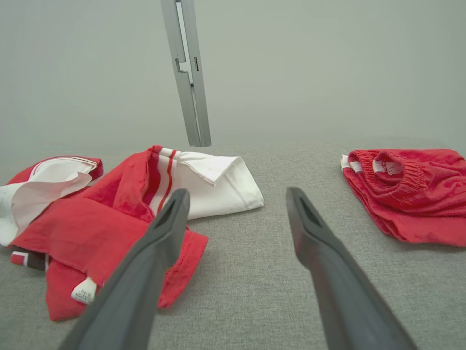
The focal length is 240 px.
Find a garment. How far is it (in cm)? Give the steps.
Position in the image: (75, 243)
Edge pixels: (45, 270), (234, 157)
Size in pixels = sqrt((234 - 45)^2 + (270 - 157)^2) = 220 px
True size ≈ 20.5 cm
Depth = focal length * true size / size in pixels = 240 * 20.5 / 220 = 22.4 cm
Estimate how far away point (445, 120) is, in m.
0.708
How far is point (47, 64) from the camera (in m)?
0.685
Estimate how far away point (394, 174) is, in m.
0.297
